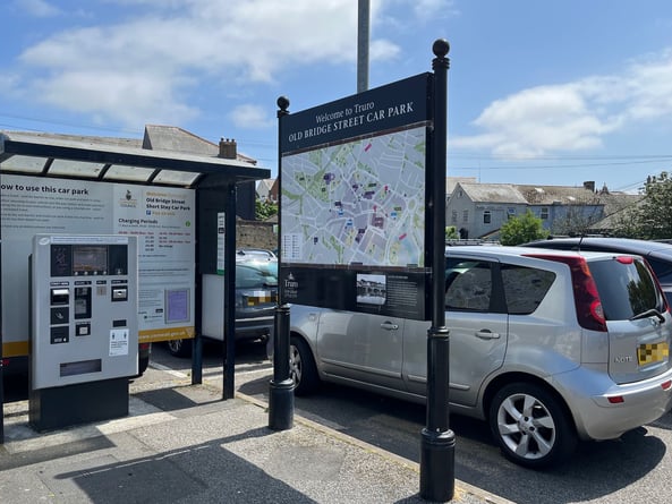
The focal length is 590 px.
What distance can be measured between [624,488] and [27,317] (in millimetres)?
5176

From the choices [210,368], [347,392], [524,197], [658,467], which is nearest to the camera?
[658,467]

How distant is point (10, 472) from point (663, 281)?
20.5 feet

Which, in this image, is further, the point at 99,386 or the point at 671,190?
the point at 671,190

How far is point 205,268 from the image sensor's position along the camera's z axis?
6722mm

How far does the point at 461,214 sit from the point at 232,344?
58214 millimetres

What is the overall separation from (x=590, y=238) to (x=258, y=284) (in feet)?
15.4

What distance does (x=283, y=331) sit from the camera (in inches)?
204

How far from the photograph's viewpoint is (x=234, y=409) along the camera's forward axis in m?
5.82

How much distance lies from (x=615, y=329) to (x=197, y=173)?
4.35m

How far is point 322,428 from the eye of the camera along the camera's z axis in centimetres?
517

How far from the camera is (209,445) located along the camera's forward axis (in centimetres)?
477

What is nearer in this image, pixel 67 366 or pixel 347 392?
pixel 67 366

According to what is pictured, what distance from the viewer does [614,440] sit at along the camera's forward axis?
5.03 meters

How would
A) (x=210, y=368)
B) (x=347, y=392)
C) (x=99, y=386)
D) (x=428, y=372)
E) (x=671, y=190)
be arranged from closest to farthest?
(x=428, y=372), (x=99, y=386), (x=347, y=392), (x=210, y=368), (x=671, y=190)

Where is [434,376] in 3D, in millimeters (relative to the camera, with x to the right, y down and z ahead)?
(627, 793, 3727)

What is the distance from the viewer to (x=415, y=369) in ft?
17.1

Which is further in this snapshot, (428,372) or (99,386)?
(99,386)

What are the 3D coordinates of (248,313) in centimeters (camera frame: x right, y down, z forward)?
(-126, 89, 858)

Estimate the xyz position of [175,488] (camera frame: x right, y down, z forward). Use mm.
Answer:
(-1076, 1585, 3970)

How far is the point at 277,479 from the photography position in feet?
13.5

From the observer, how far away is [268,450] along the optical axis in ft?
15.3

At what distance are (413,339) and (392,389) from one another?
561mm
